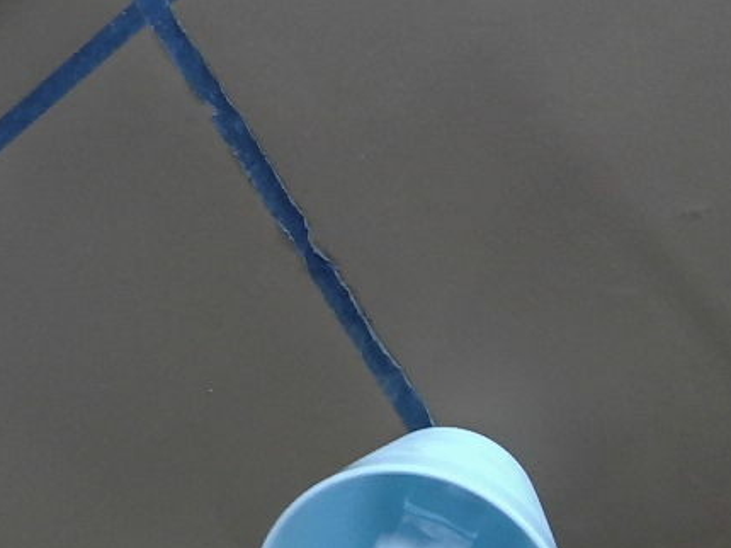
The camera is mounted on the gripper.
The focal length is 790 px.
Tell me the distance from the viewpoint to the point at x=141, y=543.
Approx. 28.6 cm
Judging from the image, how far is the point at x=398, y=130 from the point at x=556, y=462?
Approx. 11.8 cm
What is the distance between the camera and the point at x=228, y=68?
Approx. 27.1 cm
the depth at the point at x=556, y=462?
Approx. 25.2 cm
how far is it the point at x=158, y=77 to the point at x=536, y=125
Approx. 13.2 cm
